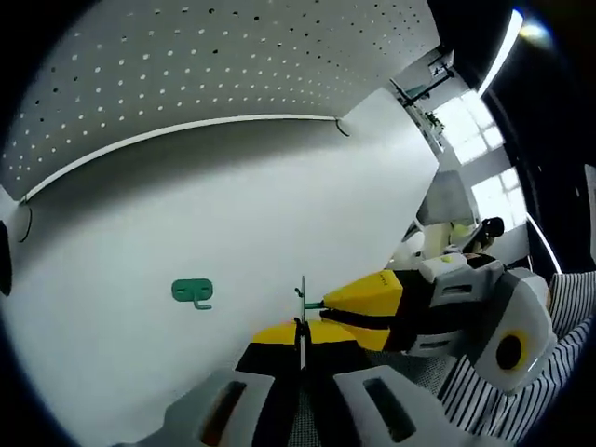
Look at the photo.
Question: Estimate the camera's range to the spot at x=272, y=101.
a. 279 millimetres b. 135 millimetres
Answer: a.

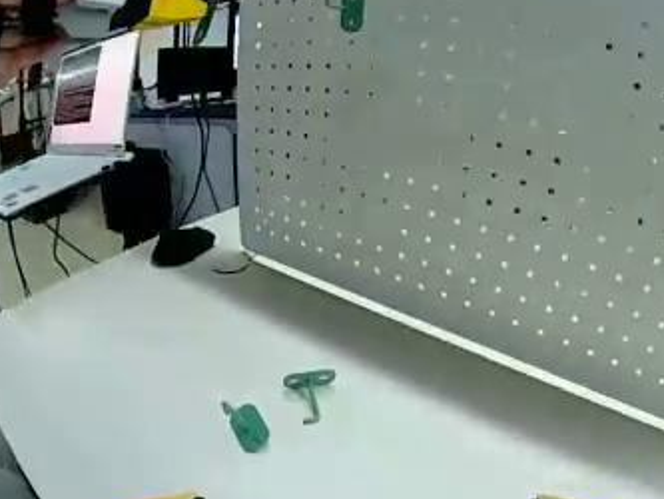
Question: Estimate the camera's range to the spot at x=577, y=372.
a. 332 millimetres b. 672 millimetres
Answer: a.

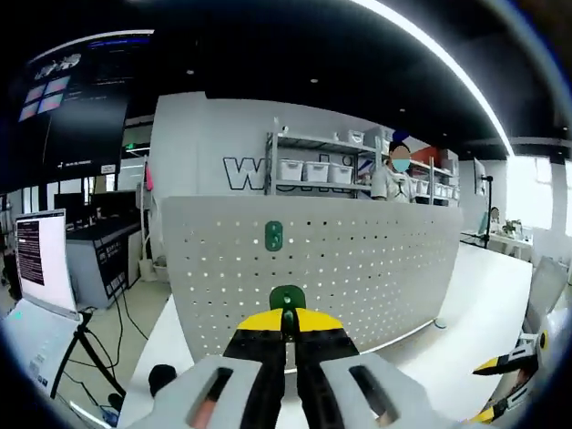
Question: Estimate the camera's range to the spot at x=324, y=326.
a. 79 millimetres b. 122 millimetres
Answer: a.

